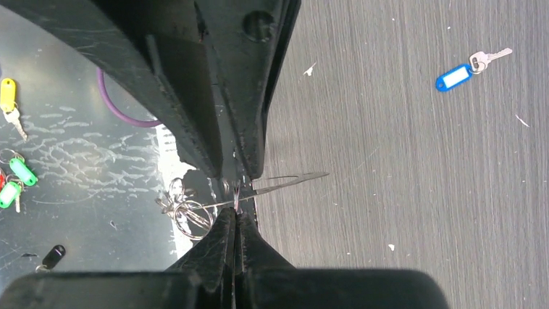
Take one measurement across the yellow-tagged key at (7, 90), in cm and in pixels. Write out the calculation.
True span ≈ 4.9 cm
Edge pixels: (7, 78), (7, 112)
Span in pixels = 112 - 78 = 34 px
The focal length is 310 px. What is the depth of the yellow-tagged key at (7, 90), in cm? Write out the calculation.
Distance from the camera = focal length × true span / span in pixels = 310 × 4.9 / 34 = 44.7 cm
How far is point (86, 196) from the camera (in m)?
0.481
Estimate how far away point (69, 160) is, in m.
0.475
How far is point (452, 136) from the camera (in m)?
0.429
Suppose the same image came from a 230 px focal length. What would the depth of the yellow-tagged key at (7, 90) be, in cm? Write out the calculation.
Distance from the camera = focal length × true span / span in pixels = 230 × 4.9 / 34 = 33.1 cm
